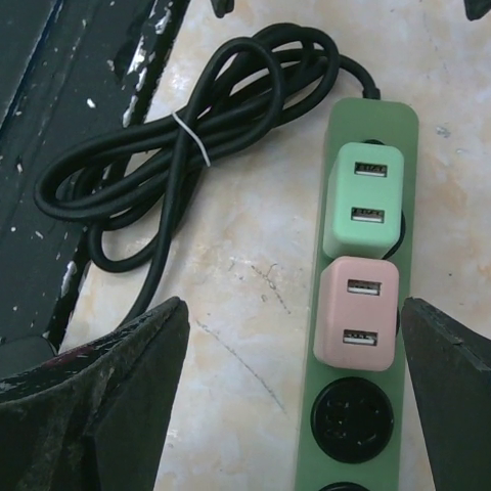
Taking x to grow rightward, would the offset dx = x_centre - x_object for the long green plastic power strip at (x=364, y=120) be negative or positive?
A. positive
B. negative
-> B
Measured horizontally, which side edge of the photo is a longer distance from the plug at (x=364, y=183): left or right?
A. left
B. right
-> A
